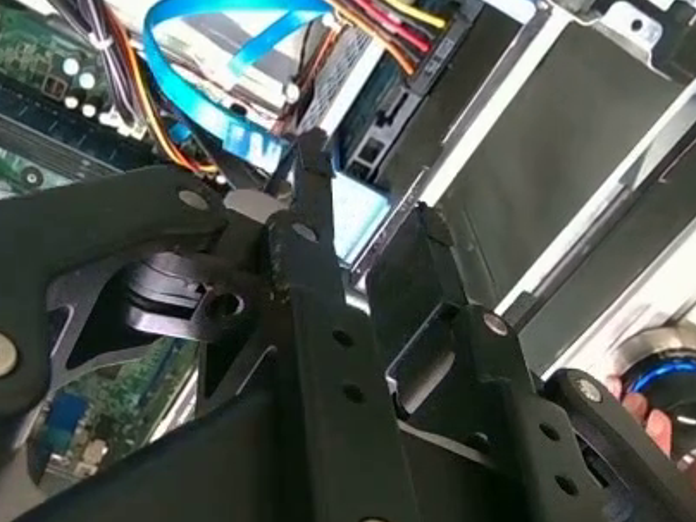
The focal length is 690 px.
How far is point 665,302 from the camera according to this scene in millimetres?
442

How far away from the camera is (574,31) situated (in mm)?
312

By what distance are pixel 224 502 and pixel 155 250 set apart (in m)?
0.041

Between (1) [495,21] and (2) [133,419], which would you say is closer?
(1) [495,21]

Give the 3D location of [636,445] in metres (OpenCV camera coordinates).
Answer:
(0.046, 0.029, 0.110)

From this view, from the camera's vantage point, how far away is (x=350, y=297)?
0.104 meters

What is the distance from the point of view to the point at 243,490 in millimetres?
71

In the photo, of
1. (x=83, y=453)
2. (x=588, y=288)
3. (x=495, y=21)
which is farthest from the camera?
(x=83, y=453)

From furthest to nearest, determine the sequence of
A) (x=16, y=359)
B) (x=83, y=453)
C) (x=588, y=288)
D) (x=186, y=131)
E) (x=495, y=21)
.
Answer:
1. (x=83, y=453)
2. (x=186, y=131)
3. (x=588, y=288)
4. (x=495, y=21)
5. (x=16, y=359)

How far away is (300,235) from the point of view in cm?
11.5

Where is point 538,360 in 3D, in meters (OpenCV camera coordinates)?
(0.063, 0.033, 0.230)

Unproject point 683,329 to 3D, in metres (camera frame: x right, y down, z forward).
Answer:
(0.215, 0.044, 0.448)

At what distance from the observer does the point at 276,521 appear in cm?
6.9

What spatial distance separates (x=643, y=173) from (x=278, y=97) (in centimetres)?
20.2

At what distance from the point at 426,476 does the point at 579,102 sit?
227mm

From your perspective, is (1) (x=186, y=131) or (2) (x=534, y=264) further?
(1) (x=186, y=131)

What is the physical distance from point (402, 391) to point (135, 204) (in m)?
0.059

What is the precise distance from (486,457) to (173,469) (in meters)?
0.045

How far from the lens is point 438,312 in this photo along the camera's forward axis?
0.125 metres

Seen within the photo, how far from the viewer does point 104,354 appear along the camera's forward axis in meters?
0.098

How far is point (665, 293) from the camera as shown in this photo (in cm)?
43.9

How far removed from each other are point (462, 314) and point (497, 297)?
0.530ft
